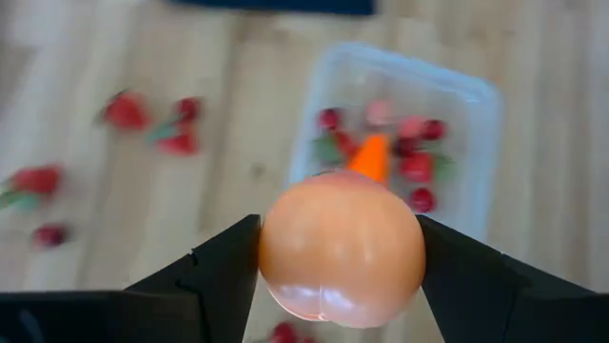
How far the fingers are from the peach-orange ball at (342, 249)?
2.5 cm
